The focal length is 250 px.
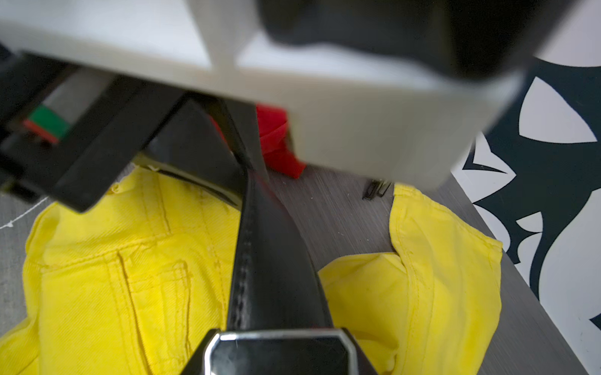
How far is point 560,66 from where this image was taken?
1.331 ft

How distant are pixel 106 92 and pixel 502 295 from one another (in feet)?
1.723

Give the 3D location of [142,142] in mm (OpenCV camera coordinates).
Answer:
(-46, -12, 69)

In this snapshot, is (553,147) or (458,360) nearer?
(458,360)

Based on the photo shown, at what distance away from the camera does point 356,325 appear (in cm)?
25.0

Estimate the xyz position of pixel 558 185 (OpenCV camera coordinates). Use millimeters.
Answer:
(398, -1, 426)

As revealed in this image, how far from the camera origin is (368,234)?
358 millimetres

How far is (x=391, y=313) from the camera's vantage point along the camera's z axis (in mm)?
264

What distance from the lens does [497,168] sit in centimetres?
48.2

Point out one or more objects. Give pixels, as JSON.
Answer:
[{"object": "belt", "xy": [268, 262]}]

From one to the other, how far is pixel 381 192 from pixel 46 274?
1.289 feet

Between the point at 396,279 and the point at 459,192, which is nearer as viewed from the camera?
the point at 396,279

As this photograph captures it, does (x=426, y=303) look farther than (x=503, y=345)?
No

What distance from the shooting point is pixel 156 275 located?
7.01 inches

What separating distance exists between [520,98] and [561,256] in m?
0.245

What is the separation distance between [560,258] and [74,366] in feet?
2.050

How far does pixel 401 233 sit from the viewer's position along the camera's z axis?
37.2 centimetres

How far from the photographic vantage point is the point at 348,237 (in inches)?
13.41
